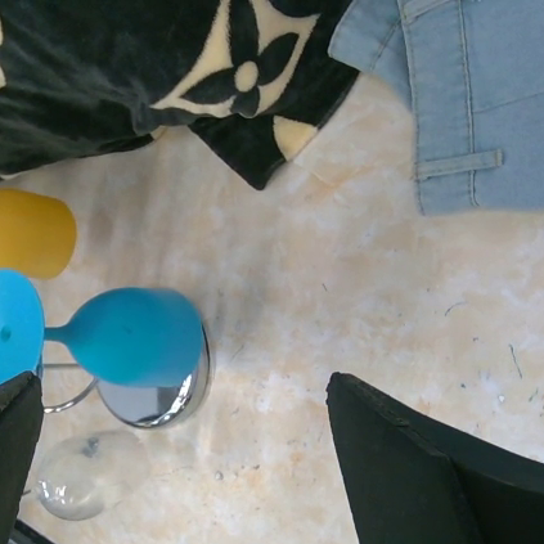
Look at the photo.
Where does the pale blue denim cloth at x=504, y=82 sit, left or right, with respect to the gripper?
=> Right.
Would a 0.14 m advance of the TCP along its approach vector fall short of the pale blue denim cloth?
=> Yes.
